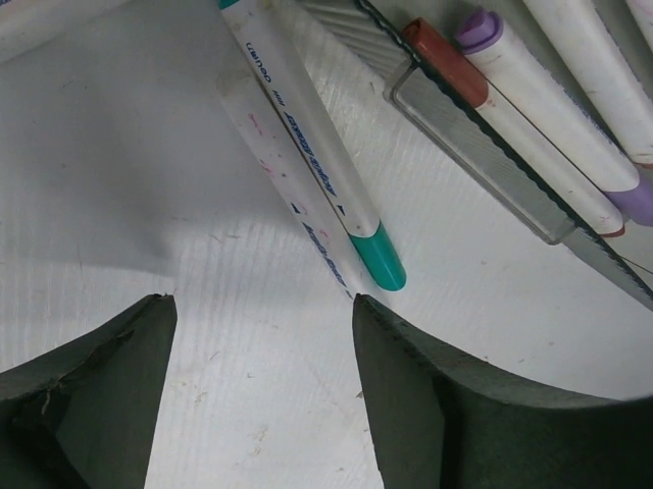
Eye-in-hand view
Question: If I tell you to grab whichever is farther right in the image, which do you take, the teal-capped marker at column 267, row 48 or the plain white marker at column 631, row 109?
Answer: the plain white marker

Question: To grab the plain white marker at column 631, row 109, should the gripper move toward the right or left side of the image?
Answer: right

